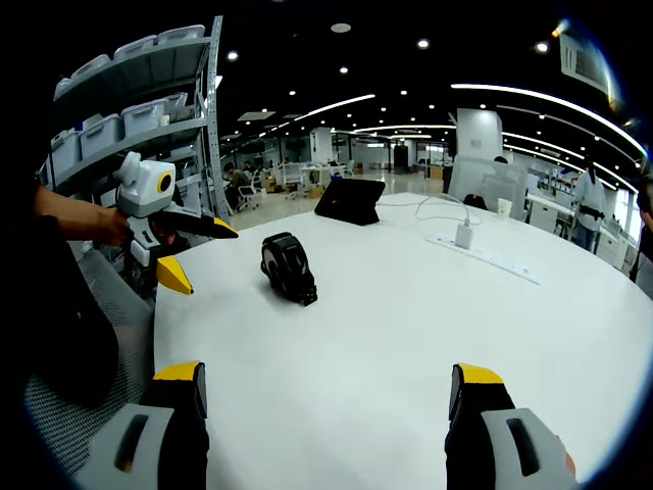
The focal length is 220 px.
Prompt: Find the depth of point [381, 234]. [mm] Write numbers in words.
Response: five hundred twenty-four millimetres

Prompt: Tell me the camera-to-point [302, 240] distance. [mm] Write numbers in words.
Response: five hundred seventeen millimetres

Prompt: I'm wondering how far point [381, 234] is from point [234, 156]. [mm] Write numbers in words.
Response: five thousand nine hundred ninety-two millimetres

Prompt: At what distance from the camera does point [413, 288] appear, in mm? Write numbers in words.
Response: three hundred thirteen millimetres

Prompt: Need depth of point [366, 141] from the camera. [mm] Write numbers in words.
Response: four thousand nine hundred seventy-four millimetres

